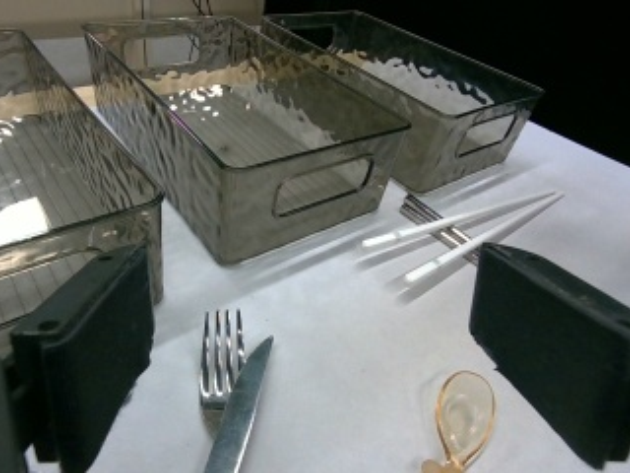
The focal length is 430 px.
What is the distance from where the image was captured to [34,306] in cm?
22.5

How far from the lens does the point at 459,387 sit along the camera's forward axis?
24.3 centimetres

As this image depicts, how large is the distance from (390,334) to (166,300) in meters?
0.14

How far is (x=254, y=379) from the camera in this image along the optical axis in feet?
0.71

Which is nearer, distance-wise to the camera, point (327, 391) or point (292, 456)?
point (292, 456)

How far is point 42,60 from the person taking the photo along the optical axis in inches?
11.49

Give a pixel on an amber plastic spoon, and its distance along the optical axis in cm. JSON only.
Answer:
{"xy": [463, 414], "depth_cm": 23.0}

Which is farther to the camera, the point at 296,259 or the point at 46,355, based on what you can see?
the point at 296,259

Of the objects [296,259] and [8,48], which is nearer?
[296,259]

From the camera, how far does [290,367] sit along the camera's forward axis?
23.0cm

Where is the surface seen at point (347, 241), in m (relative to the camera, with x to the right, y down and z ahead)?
(0.023, 0.004, 0.321)

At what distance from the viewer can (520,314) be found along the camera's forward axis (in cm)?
7.6

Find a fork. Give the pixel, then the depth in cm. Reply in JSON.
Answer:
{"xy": [221, 363], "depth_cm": 21.9}

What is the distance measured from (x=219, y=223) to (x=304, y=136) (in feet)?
0.60

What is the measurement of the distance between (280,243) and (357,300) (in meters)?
0.07

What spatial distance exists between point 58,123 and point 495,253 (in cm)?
34.7

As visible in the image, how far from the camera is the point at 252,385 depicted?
8.39 inches

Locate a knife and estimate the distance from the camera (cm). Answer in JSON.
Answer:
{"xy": [243, 408], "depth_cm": 20.2}

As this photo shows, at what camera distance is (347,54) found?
1.911 feet

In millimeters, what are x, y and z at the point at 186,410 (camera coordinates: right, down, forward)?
(-62, 84, 200)
